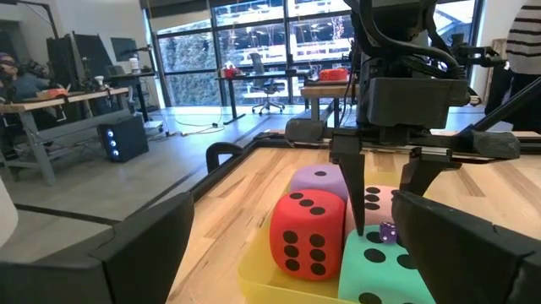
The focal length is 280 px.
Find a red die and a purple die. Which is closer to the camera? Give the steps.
Red die: at (307, 222), depth ≈ 28.6 cm
Purple die: at (387, 228), depth ≈ 24.8 cm
Depths: 24.8 < 28.6
Closer to the camera: purple die
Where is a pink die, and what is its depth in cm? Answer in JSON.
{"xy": [378, 195], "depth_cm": 32.1}
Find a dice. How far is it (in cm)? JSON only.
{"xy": [380, 277], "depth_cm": 20.5}
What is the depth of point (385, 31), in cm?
20.3
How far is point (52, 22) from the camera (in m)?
3.729
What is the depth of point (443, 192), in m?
0.472
